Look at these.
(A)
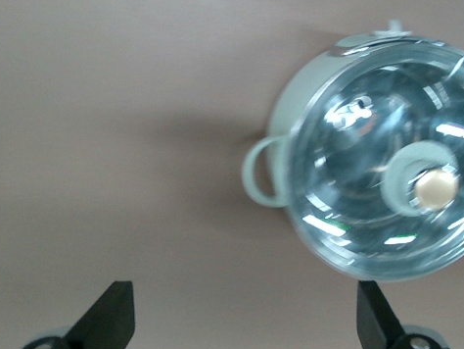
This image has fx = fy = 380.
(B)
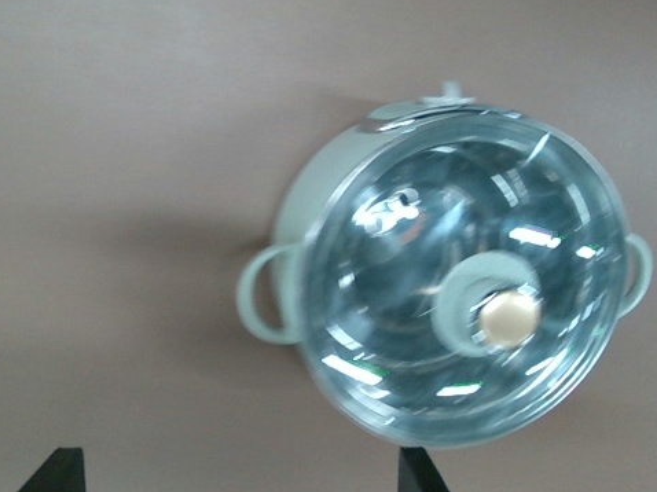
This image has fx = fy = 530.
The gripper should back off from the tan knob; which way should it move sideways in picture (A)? left
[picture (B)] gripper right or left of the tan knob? left
